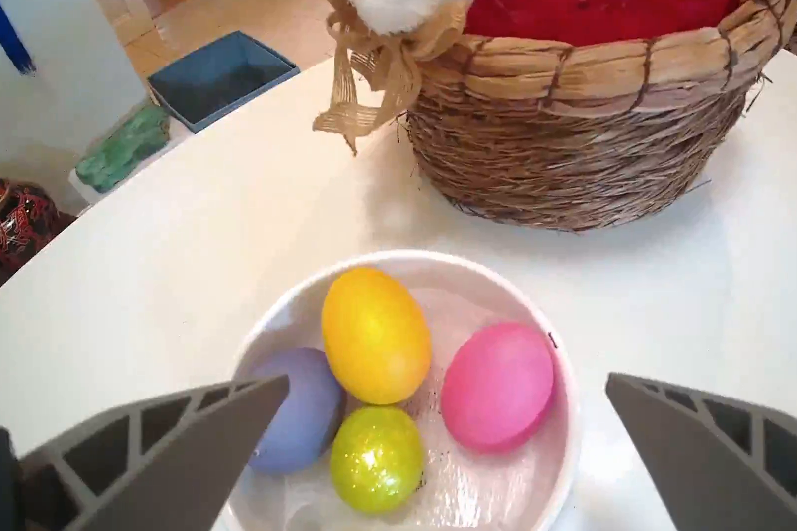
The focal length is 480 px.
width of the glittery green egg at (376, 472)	3.4cm
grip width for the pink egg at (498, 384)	4.0cm
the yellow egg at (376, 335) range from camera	17.5cm
